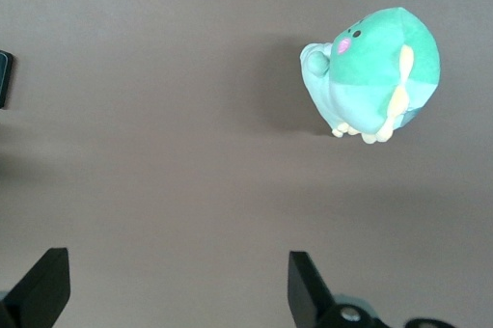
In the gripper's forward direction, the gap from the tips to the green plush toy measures 7.9 inches.
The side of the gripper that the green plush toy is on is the right.
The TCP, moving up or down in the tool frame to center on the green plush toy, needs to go 3.1 inches up.
